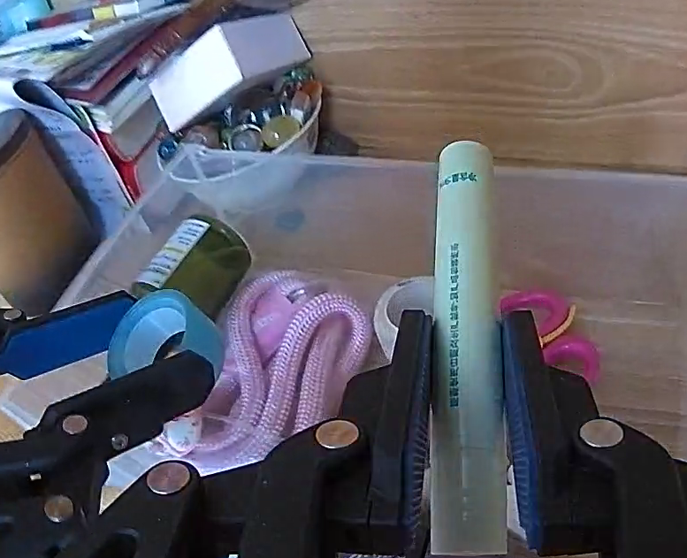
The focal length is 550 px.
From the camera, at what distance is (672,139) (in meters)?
0.259

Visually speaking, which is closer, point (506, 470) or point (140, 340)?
point (506, 470)

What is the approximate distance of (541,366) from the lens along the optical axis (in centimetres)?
9.6

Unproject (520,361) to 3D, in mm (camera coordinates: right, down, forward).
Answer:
(33, 16, 99)

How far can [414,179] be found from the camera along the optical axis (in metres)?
0.221

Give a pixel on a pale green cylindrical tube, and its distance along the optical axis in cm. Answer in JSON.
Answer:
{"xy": [464, 317], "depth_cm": 11.8}

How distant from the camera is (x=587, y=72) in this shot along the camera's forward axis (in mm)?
255

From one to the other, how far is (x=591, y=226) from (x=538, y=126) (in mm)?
114

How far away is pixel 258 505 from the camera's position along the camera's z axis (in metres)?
0.071

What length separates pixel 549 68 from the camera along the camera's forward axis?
0.264m

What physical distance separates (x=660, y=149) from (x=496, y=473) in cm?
24.7

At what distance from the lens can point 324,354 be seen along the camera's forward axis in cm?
23.3

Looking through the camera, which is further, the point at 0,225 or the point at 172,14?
the point at 172,14

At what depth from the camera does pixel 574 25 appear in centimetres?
23.9

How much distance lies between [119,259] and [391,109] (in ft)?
0.625

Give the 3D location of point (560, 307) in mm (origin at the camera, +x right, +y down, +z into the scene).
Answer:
(94, 14, 227)

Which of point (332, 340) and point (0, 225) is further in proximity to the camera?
point (0, 225)

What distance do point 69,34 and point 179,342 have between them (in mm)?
221
